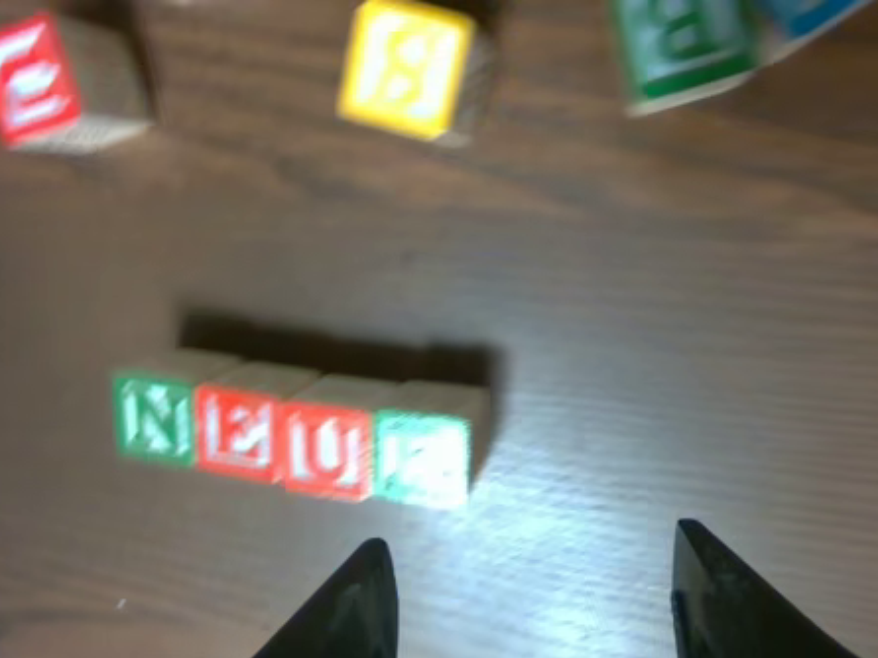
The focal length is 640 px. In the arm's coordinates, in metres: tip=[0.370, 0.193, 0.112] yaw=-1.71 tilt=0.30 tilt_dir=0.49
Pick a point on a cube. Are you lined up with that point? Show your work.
Cube: pixel (56, 69)
Spot straight below the gripper: (584, 391)
Offset right in the image: about -0.154 m
Offset up in the image: about 0.099 m
Image right, in the arm's axes = (cos(yaw), sin(yaw)) = (cos(-1.71), sin(-1.71)) = (-0.139, -0.990)
Image up, in the arm's axes = (-sin(yaw), cos(yaw)) = (0.990, -0.139)
Move = offset right * image right + offset up * image up = -0.154 * (-0.139, -0.990) + 0.099 * (0.990, -0.139) = (0.119, 0.139) m
New position = tip + move = (0.370, 0.193) + (0.119, 0.139) = (0.489, 0.332) m
Distance to move = sqrt(0.119^2 + 0.139^2) = 0.183 m
Lined up (within 0.02 m)? 0.183 >= 0.02, so no
